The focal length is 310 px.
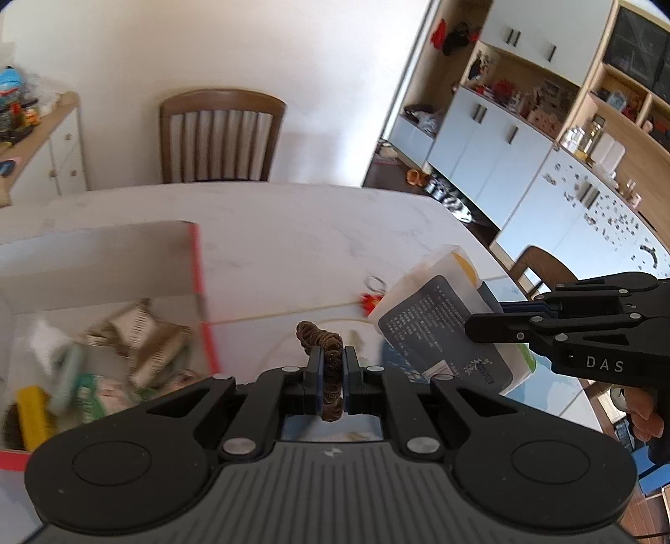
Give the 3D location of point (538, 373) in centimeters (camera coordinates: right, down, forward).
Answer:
(34.1, 15.5, 41.8)

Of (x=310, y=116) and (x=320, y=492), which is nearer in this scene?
(x=320, y=492)

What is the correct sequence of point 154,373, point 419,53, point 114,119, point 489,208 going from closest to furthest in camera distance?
point 154,373
point 114,119
point 489,208
point 419,53

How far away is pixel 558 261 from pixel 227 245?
2.561 ft

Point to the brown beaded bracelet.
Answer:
(325, 347)

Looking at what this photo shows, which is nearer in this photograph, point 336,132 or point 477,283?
point 477,283

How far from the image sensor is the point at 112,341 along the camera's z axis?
24.7 cm

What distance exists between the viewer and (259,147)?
1099 mm

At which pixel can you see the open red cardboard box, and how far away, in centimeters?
(200,289), 24.1 centimeters

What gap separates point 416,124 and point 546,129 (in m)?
1.265

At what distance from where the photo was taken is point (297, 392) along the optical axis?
0.094 metres

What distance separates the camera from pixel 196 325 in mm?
326

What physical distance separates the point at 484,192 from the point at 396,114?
4.271 ft

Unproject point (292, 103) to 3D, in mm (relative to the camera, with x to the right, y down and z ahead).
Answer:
(-155, -689, 1087)

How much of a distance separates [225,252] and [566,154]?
2.108m

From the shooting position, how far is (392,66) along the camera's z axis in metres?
1.095

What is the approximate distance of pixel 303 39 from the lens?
890 millimetres

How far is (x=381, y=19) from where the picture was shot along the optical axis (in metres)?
0.904

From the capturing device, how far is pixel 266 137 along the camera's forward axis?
1.076m

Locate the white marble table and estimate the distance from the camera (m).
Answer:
(293, 226), 0.500 m
